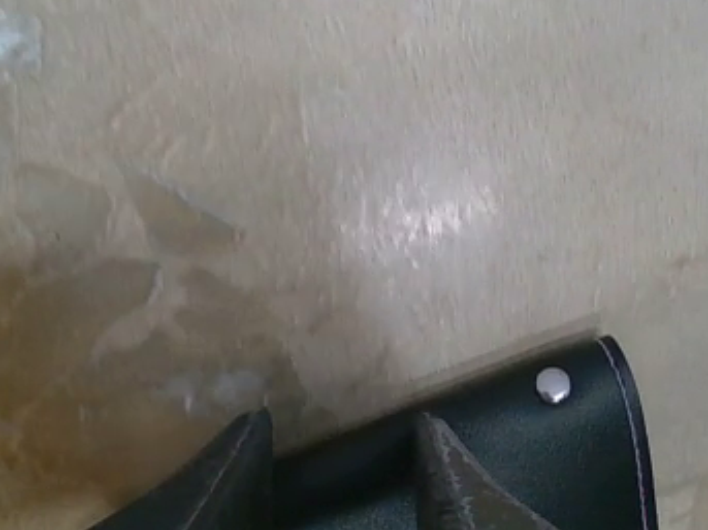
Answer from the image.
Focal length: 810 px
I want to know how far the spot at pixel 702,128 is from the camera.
Approx. 15.2 centimeters.
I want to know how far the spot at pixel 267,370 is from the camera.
Approx. 15.1 centimeters.
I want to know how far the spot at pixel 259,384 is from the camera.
Approx. 15.1 centimeters.
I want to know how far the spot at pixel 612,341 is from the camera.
Approx. 16.0 centimeters.
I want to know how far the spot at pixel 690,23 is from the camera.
Approx. 14.4 centimeters.
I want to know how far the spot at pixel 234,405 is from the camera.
Approx. 15.2 centimeters.
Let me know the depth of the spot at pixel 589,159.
Approx. 15.0 centimeters.
